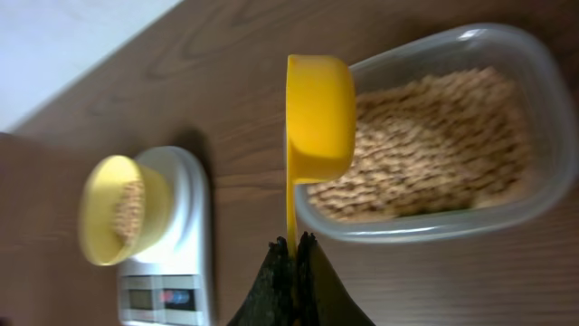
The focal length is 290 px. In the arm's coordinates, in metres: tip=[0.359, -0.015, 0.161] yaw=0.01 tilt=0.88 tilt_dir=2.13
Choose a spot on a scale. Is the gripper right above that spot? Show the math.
Scale: at (166, 291)
Spot straight below the gripper: (400, 257)
Gap right in the image ≈ -0.263 m
Gap up in the image ≈ -0.043 m
Image right, in the arm's axes = (cos(yaw), sin(yaw)) = (cos(0.01), sin(0.01)) = (1.000, 0.010)
Image up, in the arm's axes = (-sin(yaw), cos(yaw)) = (-0.010, 1.000)
Move = gap right * image right + gap up * image up = -0.263 * (1.000, 0.010) + (-0.043) * (-0.010, 1.000) = (-0.263, -0.046) m
Goal = tip + move = (0.359, -0.015) + (-0.263, -0.046) = (0.096, -0.061) m
Distance to move = sqrt((-0.263)^2 + (-0.046)^2) = 0.267 m
Lined up (within 0.02 m)? 0.267 >= 0.02, so no
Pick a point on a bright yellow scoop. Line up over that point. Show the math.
Bright yellow scoop: at (320, 102)
Spot straight below the gripper: (400, 257)
Gap right in the image ≈ 0.010 m (measured in the arm's xy plane; from this camera angle, the point appears left of the landing spot)
Gap up in the image ≈ 0.060 m
Image right, in the arm's axes = (cos(yaw), sin(yaw)) = (cos(0.01), sin(0.01)) = (1.000, 0.010)
Image up, in the arm's axes = (-sin(yaw), cos(yaw)) = (-0.010, 1.000)
Move = gap right * image right + gap up * image up = 0.010 * (1.000, 0.010) + 0.060 * (-0.010, 1.000) = (0.009, 0.060) m
Goal = tip + move = (0.359, -0.015) + (0.009, 0.060) = (0.368, 0.045) m
Distance to move = sqrt(0.009^2 + 0.060^2) = 0.061 m
Lined up before the move (within 0.02 m)? 0.061 >= 0.02, so no
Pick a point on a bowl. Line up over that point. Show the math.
Bowl: at (479, 45)
Spot straight below the gripper: (400, 257)
Gap right in the image ≈ 0.072 m
Gap up in the image ≈ 0.122 m
Image right, in the arm's axes = (cos(yaw), sin(yaw)) = (cos(0.01), sin(0.01)) = (1.000, 0.010)
Image up, in the arm's axes = (-sin(yaw), cos(yaw)) = (-0.010, 1.000)
Move = gap right * image right + gap up * image up = 0.072 * (1.000, 0.010) + 0.122 * (-0.010, 1.000) = (0.071, 0.123) m
Goal = tip + move = (0.359, -0.015) + (0.071, 0.123) = (0.430, 0.108) m
Distance to move = sqrt(0.071^2 + 0.123^2) = 0.142 m
Lined up before the move (within 0.02 m)? 0.142 >= 0.02, so no
